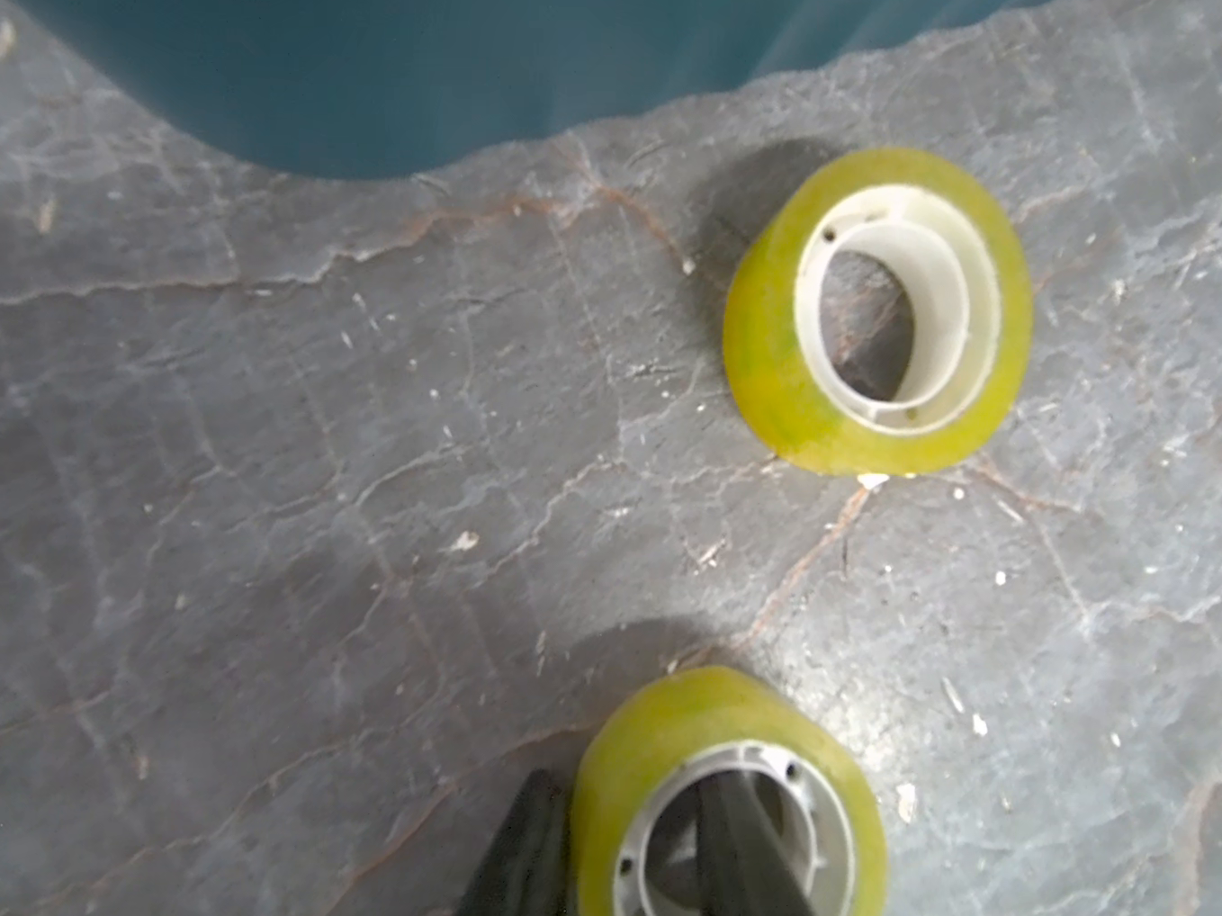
The breadth of the tape roll at (894, 205) is about 1.9 inches.
